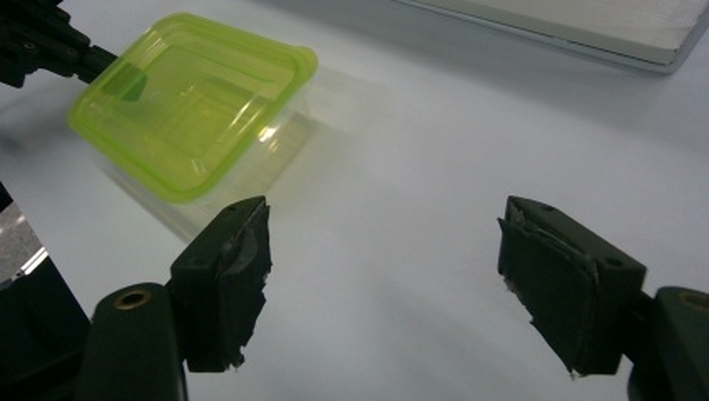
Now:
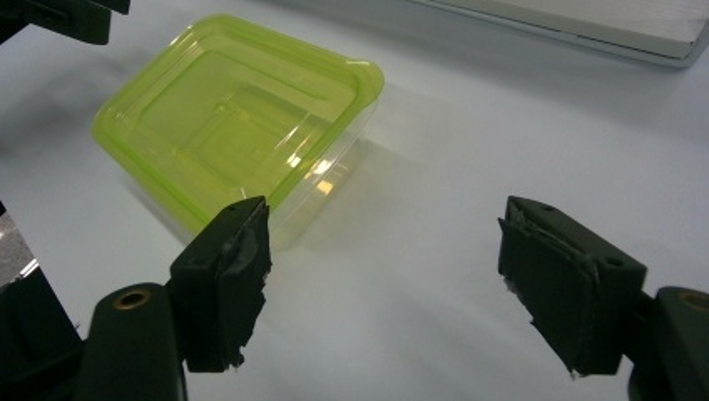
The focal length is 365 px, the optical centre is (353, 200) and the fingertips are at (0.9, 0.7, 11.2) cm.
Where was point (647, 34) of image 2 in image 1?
[634, 41]
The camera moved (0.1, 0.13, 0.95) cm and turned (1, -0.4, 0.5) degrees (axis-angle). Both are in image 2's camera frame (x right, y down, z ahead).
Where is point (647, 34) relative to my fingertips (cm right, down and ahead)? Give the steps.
Same point in image 1: (634, 41)
Lens distortion: small
Without the rotation = (634, 41) rotated by (-1, 0.4, -0.5) degrees = (635, 45)
Disparity in x = 635 - 647 = -12 px
Pixels from centre = 635 - 353 = 282 px
Depth = (focal length * move right - pixels from centre * move ahead) / disparity = (365 * 0.1 - 282 * 0.95) / (-12) = (36.5 - 267.9) / (-12) = -231.4 / (-12) = 19.3 cm
Right of the camera: about 15.7 cm
Down from the camera: about -8.9 cm
From the fingertips = (right, down, depth) - fingertips = (15.7, -8.9, 19.3) - (0.9, 0.7, 11.2) = (14.8, -9.6, 8.1) cm
If I closed now, would that point be between the fingertips? no
